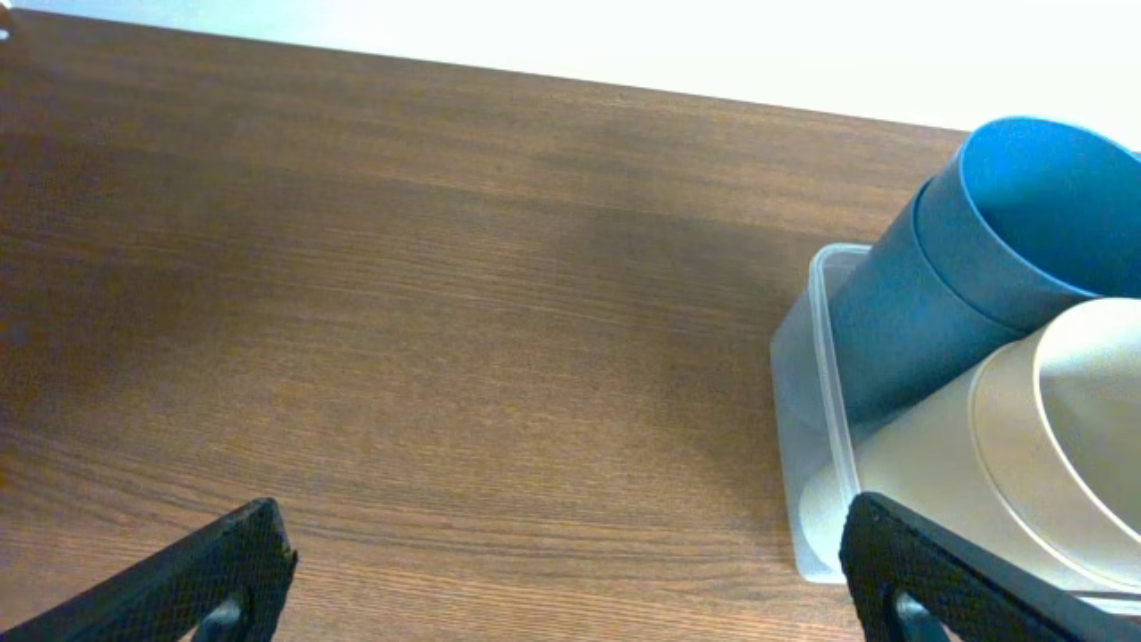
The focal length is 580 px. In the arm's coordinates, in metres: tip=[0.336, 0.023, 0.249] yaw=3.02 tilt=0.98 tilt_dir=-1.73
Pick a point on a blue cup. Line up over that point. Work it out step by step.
Blue cup: at (1027, 214)
Going straight down, the gripper lands at: (537, 614)
Gap right in the picture ≈ 0.216 m
Gap up in the picture ≈ 0.158 m
Picture right, in the arm's axes = (cos(yaw), sin(yaw)) = (cos(3.02), sin(3.02)) = (-0.993, 0.121)
Picture up, in the arm's axes = (-sin(yaw), cos(yaw)) = (-0.121, -0.993)
Move = gap right · picture right + gap up · picture up = 0.216 · (-0.993, 0.121) + 0.158 · (-0.121, -0.993) = (-0.234, -0.131) m
Target = tip + move = (0.336, 0.023) + (-0.234, -0.131) = (0.102, -0.108) m
Distance to move = √((-0.234)² + (-0.131)²) = 0.268 m
Lined up to begin with (within 0.02 m)? 0.268 ≥ 0.02, so no
